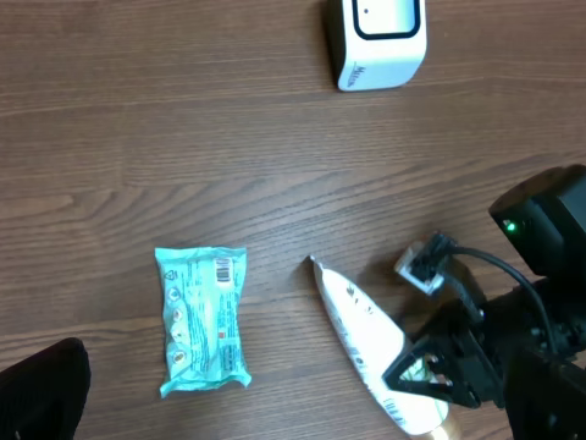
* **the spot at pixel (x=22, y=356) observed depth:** 34.3cm.
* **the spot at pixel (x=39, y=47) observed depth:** 39.6cm.
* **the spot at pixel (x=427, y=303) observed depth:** 41.9cm.
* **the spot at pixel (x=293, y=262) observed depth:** 40.2cm.
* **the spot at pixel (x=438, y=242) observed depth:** 33.9cm.
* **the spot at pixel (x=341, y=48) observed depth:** 41.0cm.
